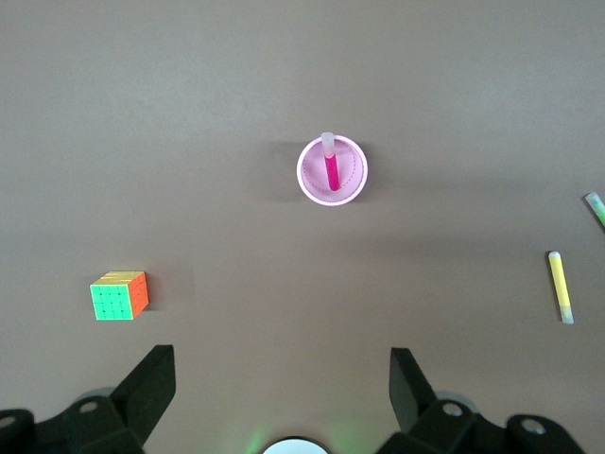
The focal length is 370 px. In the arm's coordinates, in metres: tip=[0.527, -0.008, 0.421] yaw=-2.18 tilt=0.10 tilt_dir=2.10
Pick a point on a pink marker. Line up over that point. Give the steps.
Pink marker: at (326, 137)
Where the gripper would land: (310, 221)
Offset right in the picture ≈ 0.024 m
Offset up in the picture ≈ 0.121 m
Picture right, in the arm's axes = (cos(yaw), sin(yaw)) = (cos(-2.18), sin(-2.18)) = (-0.572, -0.820)
Picture up, in the arm's axes = (-sin(yaw), cos(yaw)) = (0.820, -0.572)
Move = offset right × picture right + offset up × picture up = 0.024 × (-0.572, -0.820) + 0.121 × (0.820, -0.572) = (0.085, -0.089) m
Goal = tip + move = (0.527, -0.008) + (0.085, -0.089) = (0.612, -0.097) m
Distance to move = √(0.085² + (-0.089)²) = 0.123 m
Lined up to begin with (within 0.02 m)? 0.123 ≥ 0.02, so no
